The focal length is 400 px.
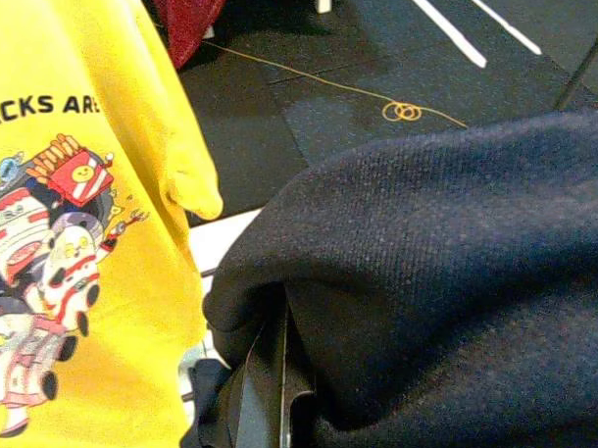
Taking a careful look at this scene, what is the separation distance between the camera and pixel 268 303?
89 millimetres

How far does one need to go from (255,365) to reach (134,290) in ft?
1.197

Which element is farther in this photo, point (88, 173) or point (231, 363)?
point (88, 173)

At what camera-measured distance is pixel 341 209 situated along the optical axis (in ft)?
0.211

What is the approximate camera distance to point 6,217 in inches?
10.47

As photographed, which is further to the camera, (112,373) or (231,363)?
(112,373)

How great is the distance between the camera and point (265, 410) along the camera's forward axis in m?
0.068

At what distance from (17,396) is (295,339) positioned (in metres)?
0.339

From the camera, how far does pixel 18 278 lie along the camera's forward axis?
28.4cm

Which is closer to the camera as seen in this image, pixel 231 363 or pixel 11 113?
pixel 231 363

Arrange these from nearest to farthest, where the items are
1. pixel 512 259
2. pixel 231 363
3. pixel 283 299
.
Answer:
pixel 512 259, pixel 283 299, pixel 231 363

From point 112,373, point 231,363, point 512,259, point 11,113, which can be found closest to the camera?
point 512,259

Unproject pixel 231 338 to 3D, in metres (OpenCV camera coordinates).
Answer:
(-0.018, 0.031, 0.108)

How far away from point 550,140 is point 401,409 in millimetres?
46

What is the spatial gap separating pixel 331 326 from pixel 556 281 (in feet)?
0.114

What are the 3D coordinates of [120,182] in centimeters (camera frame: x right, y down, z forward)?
(-15.5, -3.6, 34.1)

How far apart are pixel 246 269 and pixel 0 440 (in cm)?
36.0

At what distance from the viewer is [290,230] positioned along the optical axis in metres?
0.069

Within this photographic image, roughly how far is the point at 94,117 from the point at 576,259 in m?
0.318

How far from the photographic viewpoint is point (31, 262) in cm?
29.2

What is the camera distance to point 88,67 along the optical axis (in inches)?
11.05

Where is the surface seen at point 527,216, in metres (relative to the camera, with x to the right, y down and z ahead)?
(0.032, -0.001, 0.056)

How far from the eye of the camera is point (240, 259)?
0.079 meters
